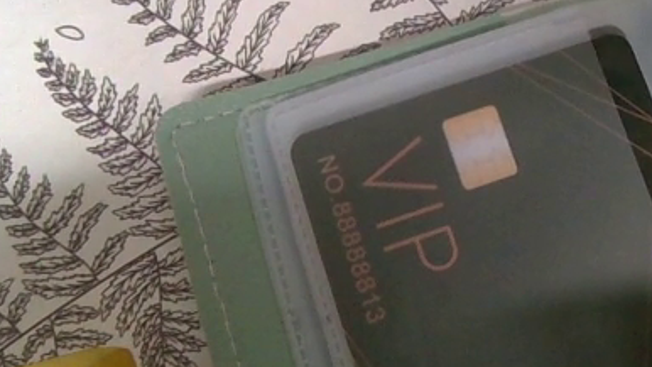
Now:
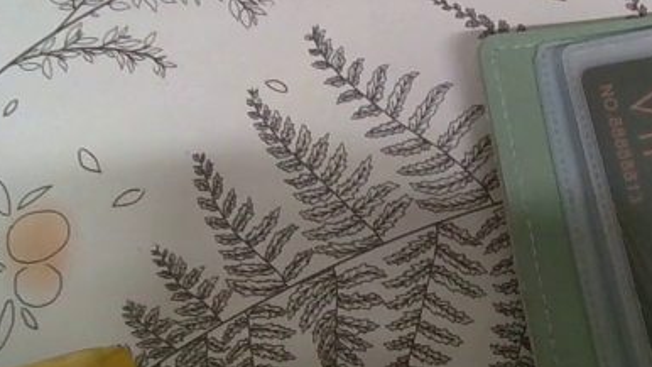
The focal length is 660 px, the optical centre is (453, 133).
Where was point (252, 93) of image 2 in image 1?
[41, 46]
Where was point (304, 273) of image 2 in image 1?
[118, 261]
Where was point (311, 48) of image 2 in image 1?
out of view
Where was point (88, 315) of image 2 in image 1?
out of view
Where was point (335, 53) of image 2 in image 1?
out of view
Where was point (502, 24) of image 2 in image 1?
out of view
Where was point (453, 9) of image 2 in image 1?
out of view
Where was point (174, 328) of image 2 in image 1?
out of view
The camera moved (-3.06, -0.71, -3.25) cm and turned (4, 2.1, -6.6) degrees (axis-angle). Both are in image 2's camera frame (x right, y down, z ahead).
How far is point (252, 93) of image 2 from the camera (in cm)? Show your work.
Match in image 1: (41, 46)
Lens distortion: small
Corrected for the turn = (41, 46) rotated by (-4, -2.1, 6.6) degrees = (21, 42)
Parallax in x = 21 - 252 = -231 px
Pixels from centre = 21 - 453 = -432 px
Depth = (focal length * move right - pixels from centre * move ahead) / parallax = (660 * (-3.06) - (-432) * (-3.25)) / (-231) = (-2019.6 - 1404) / (-231) = -3423.6 / (-231) = 14.8 cm
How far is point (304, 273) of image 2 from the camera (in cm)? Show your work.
Match in image 1: (118, 261)
Lens distortion: small
Corrected for the turn = (118, 261) rotated by (-4, -2.1, 6.6) degrees = (66, 270)
Parallax in x = 66 - 304 = -238 px
Pixels from centre = 66 - 453 = -387 px
Depth = (focal length * move right - pixels from centre * move ahead) / parallax = (660 * (-3.06) - (-387) * (-3.25)) / (-238) = (-2019.6 - 1257.75) / (-238) = -3277.35 / (-238) = 13.8 cm
